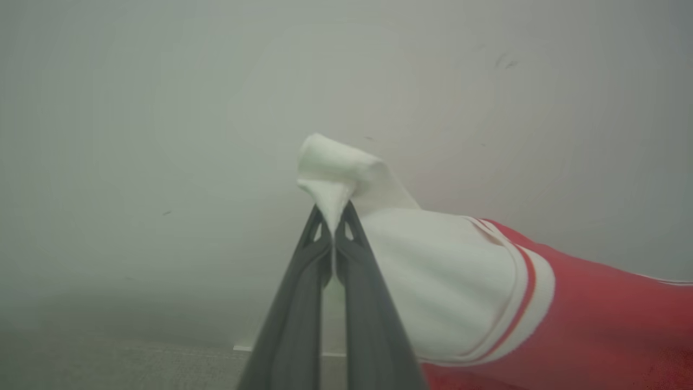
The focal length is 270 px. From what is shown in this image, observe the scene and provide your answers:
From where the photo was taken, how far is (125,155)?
27.6cm

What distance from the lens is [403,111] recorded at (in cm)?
25.0

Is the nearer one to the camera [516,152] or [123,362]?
[123,362]

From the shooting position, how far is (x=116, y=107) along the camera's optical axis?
0.26 m

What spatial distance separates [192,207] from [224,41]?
0.18m

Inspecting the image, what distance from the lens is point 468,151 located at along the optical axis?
264mm

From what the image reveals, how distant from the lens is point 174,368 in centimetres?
19.8

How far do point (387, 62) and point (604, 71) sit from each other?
7.92 inches

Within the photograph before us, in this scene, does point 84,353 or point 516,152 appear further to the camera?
point 516,152

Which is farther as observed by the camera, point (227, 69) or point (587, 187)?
point (587, 187)

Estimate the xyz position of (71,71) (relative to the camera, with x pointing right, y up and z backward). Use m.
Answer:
(-0.261, 0.112, -0.240)

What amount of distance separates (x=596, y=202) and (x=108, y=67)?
528 millimetres

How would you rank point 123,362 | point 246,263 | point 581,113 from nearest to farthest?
point 123,362
point 581,113
point 246,263

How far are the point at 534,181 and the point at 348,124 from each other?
20.5cm

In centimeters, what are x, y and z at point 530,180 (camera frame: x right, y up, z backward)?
(19.6, 0.8, -27.5)

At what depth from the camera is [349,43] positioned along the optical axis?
227mm

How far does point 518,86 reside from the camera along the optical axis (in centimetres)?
23.8

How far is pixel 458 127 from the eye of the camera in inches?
10.03

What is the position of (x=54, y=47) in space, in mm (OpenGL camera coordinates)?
(-271, 132, -231)

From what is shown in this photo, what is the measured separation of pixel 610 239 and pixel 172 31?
532 mm

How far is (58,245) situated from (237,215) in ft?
0.81

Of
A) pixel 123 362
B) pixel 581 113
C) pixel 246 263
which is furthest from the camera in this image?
pixel 246 263

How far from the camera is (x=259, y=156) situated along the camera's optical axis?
0.898ft
